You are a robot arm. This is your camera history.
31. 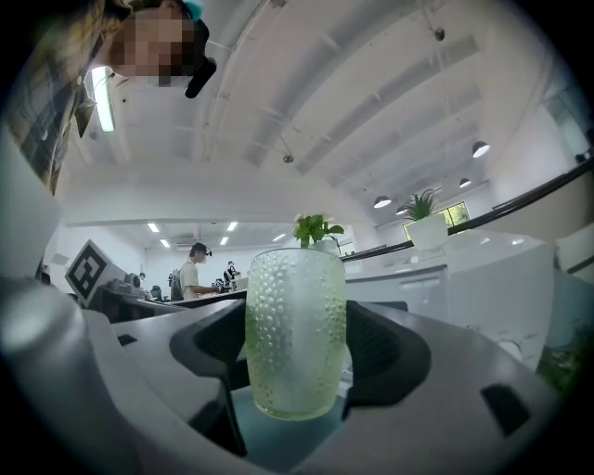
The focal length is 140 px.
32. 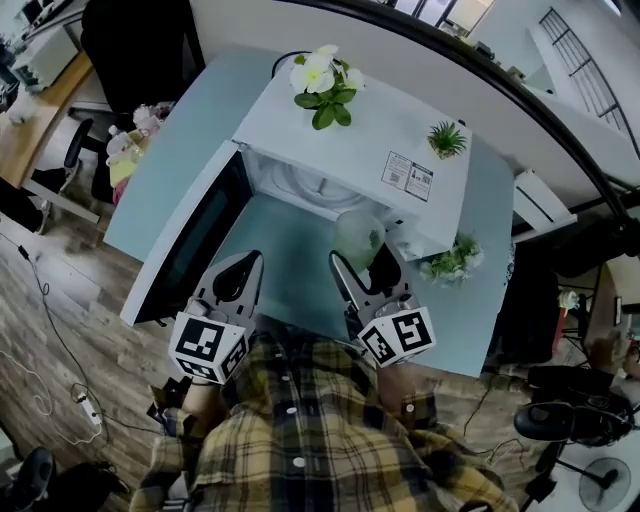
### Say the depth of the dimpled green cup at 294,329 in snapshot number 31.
I'd say 0.07 meters.

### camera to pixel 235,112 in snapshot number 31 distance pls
The depth is 1.75 meters.

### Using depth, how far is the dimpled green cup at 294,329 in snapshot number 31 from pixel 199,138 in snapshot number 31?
Around 3.05 meters.

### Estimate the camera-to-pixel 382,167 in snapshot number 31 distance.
Roughly 3.56 meters from the viewpoint.

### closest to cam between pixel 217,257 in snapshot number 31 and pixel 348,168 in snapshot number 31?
Pixel 348,168 in snapshot number 31 sits closer.

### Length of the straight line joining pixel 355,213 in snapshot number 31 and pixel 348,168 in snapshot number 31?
About 1.95 meters.

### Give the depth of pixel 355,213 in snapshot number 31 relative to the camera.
5.18 meters from the camera.

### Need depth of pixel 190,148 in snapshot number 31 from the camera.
2.06 meters.

